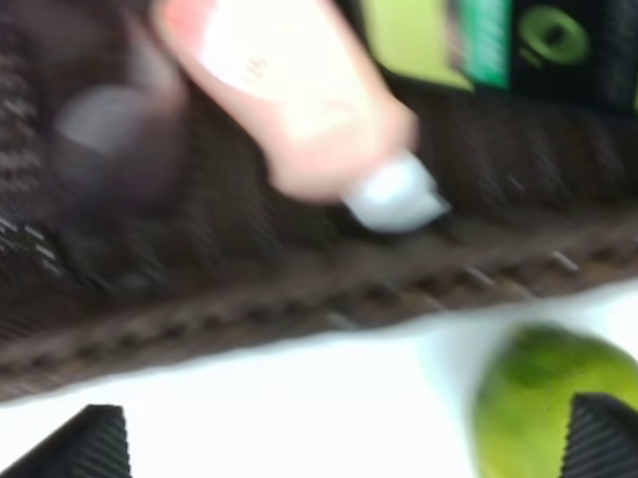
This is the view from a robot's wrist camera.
- Estimate the camera's range to point (389, 16). Use millimeters. Roughly is fine.
- ~199mm
- Distance of point (476, 390) relative to point (284, 166)? Use millimeters. Roughly is fine.
- ~103mm
- Find the depth of point (383, 31). Use millimeters. Roughly is fine.
- ~204mm
- Give me the range from the camera to point (476, 390). Use millimeters. Roughly is fine.
- ~242mm
- Depth check: is point (236, 358) in front of point (284, 166) from the camera's point of view? True or false?
- false
- Depth reading at point (297, 125)? Use millimeters. Roughly is fine.
- ~209mm
